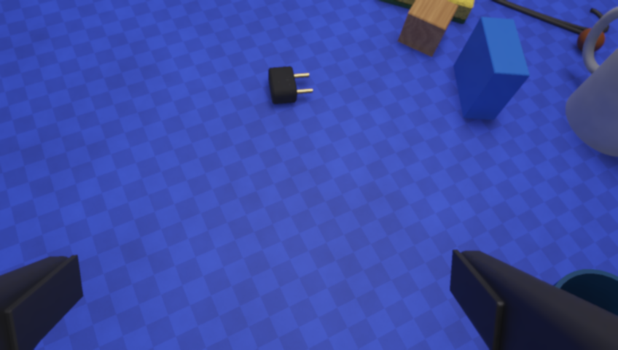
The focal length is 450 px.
Range to the surface at [15, 252]? Round it. Answer: 34 centimeters
Which is nearer to the camera, would you say: the ball near [583, 36] or the charger near [285, 84]? Answer: the charger
The cube near [427, 25] from the charger near [285, 84], distance? Round it. Answer: 16 centimeters
The surface at [407, 98] to the box near [490, 68], how far? Round it. Answer: 8 centimeters
Need depth of the box near [490, 68] from the camera. Round it. Answer: 39 centimeters
what is distance between the ball near [583, 36] and the surface at [309, 155]
Round it. Answer: 34 centimeters
